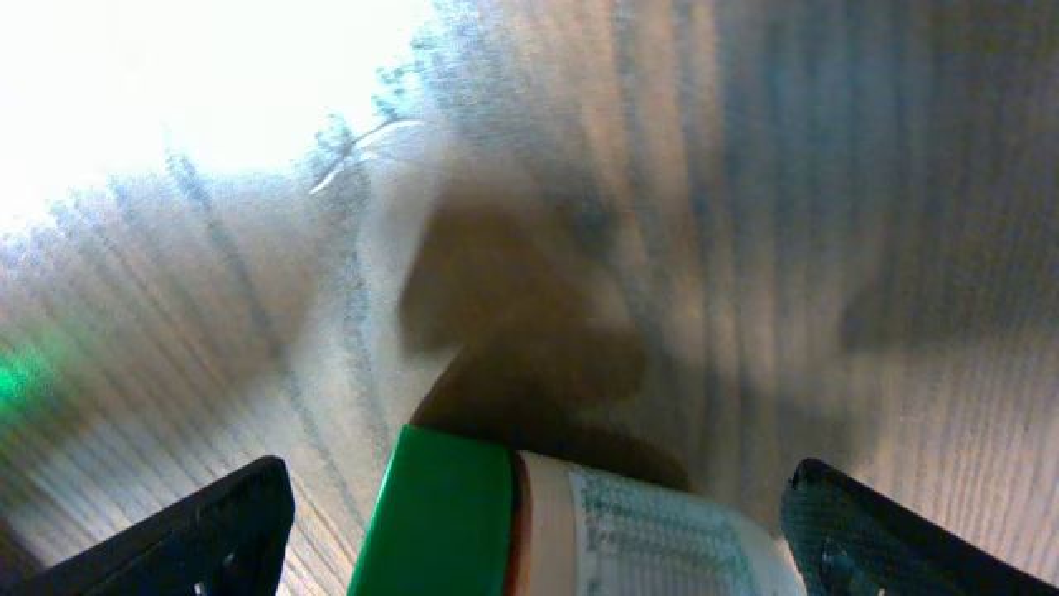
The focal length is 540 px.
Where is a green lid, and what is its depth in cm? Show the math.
Location: (439, 530)
Edge pixels: (375, 509), (509, 539)
Size in the image = sqrt((509 - 375)^2 + (539 - 509)^2) = 137 px
Real size: about 2.5 cm
Depth = focal length * real size / size in the image = 540 * 2.5 / 137 = 9.9 cm
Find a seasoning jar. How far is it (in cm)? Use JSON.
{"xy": [502, 522], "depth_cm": 9.5}
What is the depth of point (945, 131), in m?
0.09
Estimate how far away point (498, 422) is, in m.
0.13
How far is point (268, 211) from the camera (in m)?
0.10
